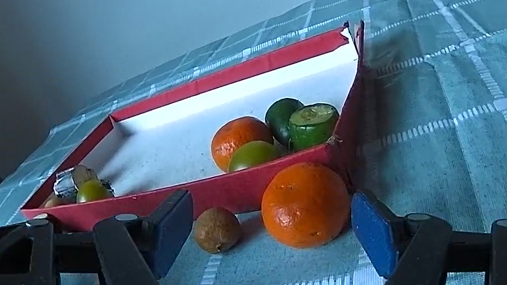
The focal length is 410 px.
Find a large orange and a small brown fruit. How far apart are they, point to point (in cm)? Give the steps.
Large orange: at (305, 202), depth: about 18.7 cm
Small brown fruit: at (218, 229), depth: about 21.9 cm
Difference across the image: about 5.2 cm
Depth difference = 21.9 - 18.7 = 3.2 cm
Straight-line distance = sqrt(difference across the image^2 + depth difference^2) = sqrt(5.2^2 + 3.2^2) = 6.1 cm
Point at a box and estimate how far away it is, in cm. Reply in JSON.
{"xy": [151, 148], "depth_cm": 41.5}
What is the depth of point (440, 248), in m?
0.077
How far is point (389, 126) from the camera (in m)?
0.265
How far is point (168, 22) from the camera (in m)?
0.989
